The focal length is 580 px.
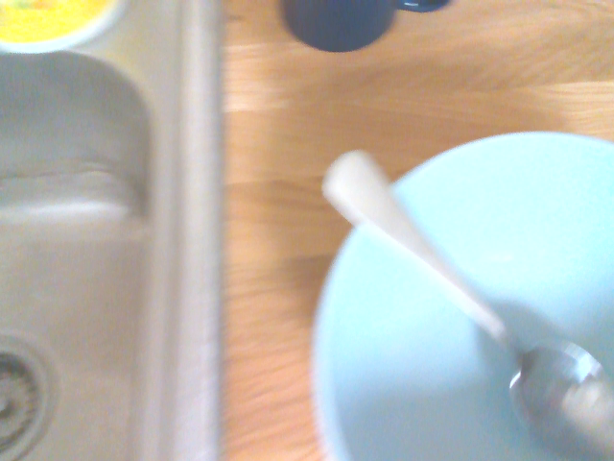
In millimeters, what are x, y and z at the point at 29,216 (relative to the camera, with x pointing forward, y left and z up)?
(505, 240, 7)

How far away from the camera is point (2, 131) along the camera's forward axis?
43.7 cm

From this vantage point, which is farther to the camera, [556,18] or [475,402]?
[556,18]

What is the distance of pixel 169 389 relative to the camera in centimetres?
30.1

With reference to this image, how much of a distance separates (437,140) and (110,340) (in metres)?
0.300

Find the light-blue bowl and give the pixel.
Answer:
(403, 403)

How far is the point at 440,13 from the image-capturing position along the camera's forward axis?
0.396 metres

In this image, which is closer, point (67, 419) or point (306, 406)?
point (306, 406)

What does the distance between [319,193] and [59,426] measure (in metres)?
0.278

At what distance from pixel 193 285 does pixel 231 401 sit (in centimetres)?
6.5

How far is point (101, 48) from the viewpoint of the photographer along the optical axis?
1.237 feet

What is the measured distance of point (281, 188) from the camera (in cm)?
35.1

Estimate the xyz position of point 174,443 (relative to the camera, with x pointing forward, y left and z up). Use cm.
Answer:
(28.9, 6.6, -10.8)

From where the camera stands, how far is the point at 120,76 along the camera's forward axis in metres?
0.376

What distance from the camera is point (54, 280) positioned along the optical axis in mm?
486

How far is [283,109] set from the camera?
37.1cm

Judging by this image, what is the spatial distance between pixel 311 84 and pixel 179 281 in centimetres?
15.2
